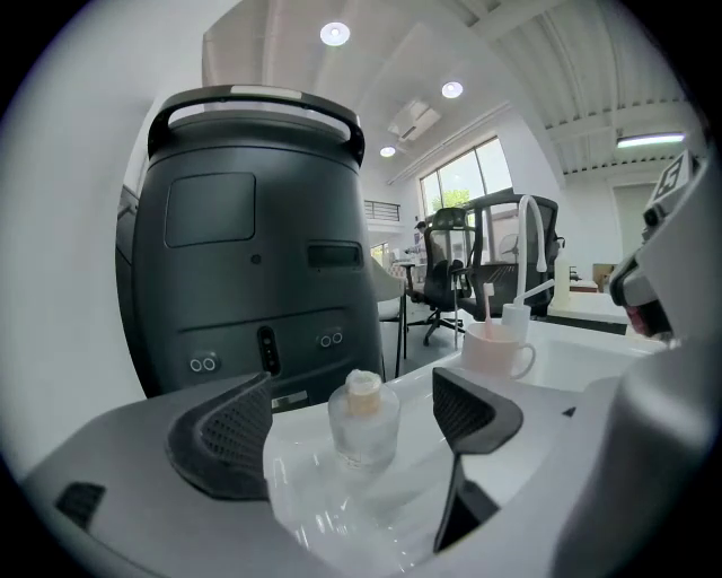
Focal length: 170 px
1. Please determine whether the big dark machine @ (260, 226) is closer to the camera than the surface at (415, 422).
no
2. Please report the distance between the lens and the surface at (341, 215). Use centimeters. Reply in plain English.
The distance from the camera to the surface at (341, 215) is 32.2 cm.
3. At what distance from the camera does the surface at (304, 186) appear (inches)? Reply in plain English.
In camera coordinates, the surface at (304, 186) has a depth of 10.8 in.
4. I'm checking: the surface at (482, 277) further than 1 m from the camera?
no
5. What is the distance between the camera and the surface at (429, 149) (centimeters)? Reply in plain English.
In this image, the depth of the surface at (429, 149) is roughly 415.8 cm.
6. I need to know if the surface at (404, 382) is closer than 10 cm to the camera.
no
